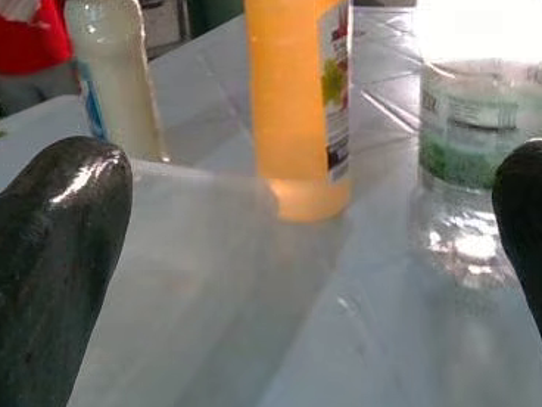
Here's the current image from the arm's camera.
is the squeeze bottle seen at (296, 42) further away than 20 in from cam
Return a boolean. false
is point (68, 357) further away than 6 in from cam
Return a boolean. false
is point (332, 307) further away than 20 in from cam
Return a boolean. false
